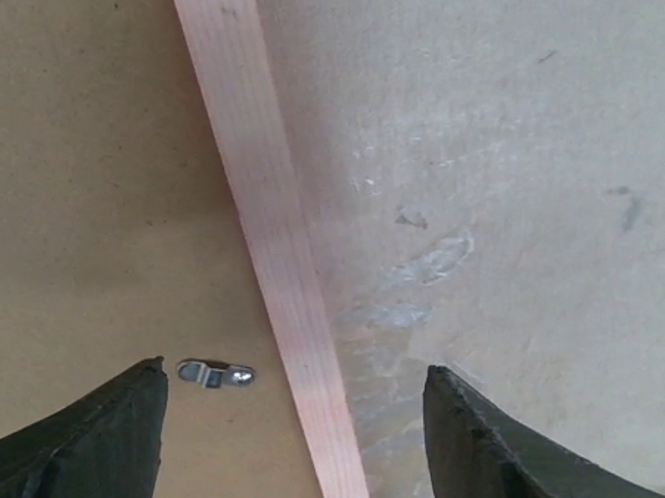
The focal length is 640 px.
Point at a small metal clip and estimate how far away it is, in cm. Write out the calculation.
Location: (213, 374)
Endpoints: (177, 371), (253, 379)
Apparent size = √((253 - 177)² + (379 - 371)²) = 76 px
Actual size ≈ 2.3 cm
Depth = focal length · actual size / apparent size = 640 · 2.3 / 76 = 19.4 cm
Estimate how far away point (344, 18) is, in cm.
14.8
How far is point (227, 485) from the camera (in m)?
0.218
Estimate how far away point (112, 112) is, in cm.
14.5
